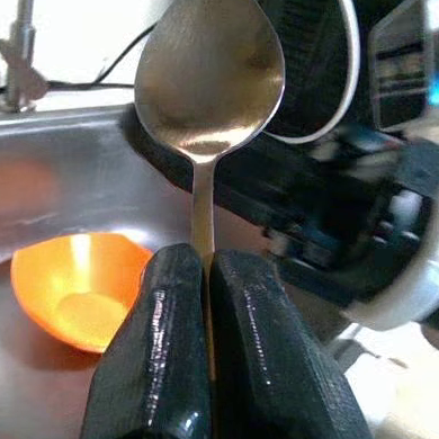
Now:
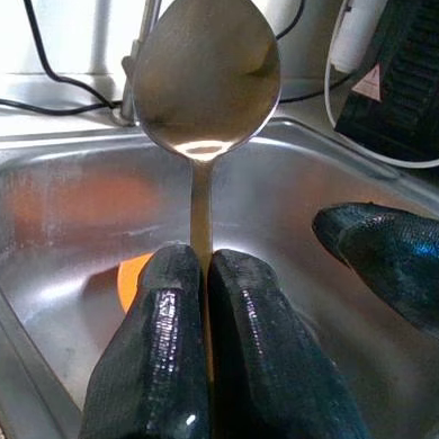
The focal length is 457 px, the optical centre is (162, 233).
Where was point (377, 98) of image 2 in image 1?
hidden
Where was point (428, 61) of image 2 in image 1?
[299, 43]
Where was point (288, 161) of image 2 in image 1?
hidden
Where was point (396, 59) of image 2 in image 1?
hidden
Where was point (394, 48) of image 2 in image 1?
hidden
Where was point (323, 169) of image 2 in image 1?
hidden
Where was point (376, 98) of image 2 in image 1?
hidden
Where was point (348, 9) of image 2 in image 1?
out of view
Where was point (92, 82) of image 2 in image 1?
out of view
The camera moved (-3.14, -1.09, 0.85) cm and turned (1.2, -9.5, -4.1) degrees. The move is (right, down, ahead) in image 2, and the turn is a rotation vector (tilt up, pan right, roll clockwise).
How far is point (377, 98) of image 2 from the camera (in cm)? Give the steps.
In image 1: hidden, so can't triangulate
Depth by eye ≈ 60.7 cm
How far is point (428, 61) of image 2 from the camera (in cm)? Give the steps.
In image 1: (299, 43)
Lens distortion: small
With the camera's turn undone = (299, 43) rotated by (-1.2, 9.5, 4.1) degrees = (399, 55)
Shift in x = 399 - 428 = -29 px
Pixels from centre = 399 - 162 = 237 px
Depth = (focal length * move right - pixels from centre * move ahead) / shift = (457 * (-3.14) - 237 * 0.85) / (-29) = (-1434.98 - 201.45) / (-29) = -1636.43 / (-29) = 56.4 cm
